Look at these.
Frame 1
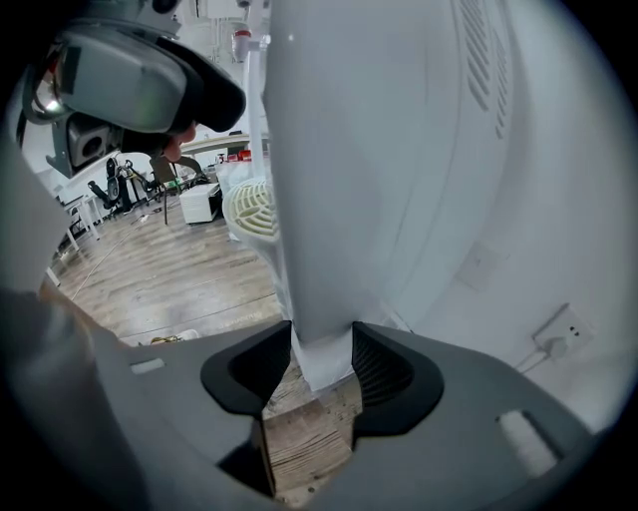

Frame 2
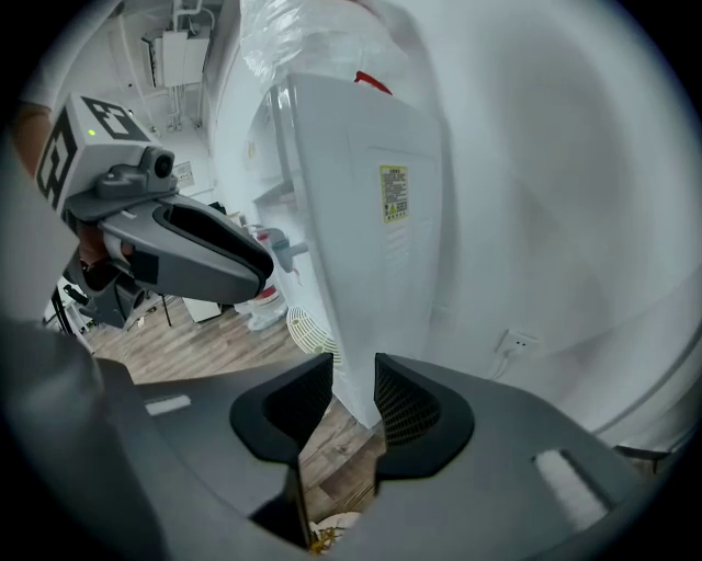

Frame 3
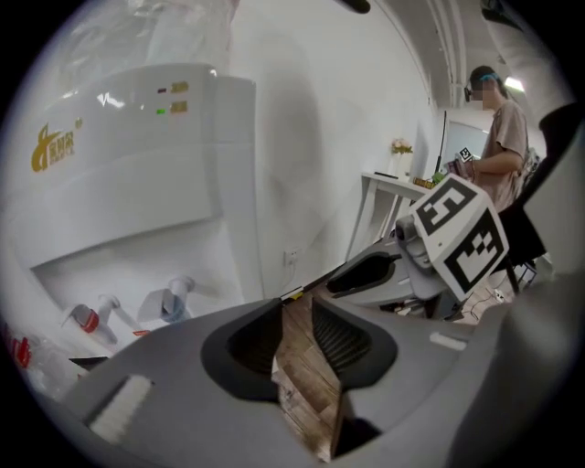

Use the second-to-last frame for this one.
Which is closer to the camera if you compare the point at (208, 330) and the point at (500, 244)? the point at (500, 244)
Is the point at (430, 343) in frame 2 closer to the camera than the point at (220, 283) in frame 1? yes
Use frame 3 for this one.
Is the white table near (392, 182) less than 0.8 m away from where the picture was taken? yes
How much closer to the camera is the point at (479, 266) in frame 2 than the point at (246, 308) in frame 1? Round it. 0.21 m
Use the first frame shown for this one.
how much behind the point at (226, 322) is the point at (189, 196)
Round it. 0.48 m
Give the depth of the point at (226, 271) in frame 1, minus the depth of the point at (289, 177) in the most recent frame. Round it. 0.22 m
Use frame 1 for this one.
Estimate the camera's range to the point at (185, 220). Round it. 1.01 m
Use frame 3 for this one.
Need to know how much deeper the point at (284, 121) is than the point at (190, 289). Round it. 0.21 m
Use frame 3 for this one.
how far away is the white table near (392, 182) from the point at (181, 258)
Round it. 0.78 m
